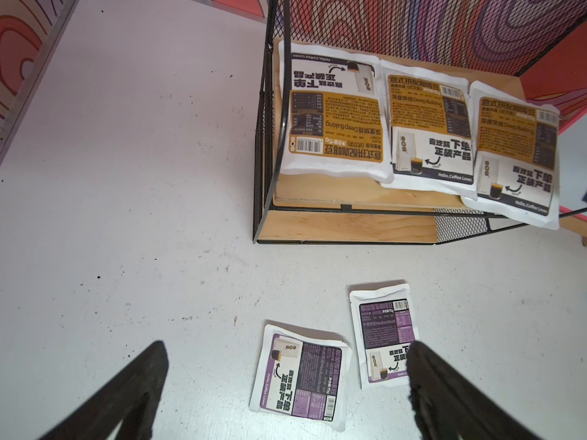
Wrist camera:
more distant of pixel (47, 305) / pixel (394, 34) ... pixel (394, 34)
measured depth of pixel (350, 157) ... 0.201 metres
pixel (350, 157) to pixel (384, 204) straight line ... 0.050 metres
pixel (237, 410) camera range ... 0.299 metres
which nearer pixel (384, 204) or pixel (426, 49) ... pixel (384, 204)
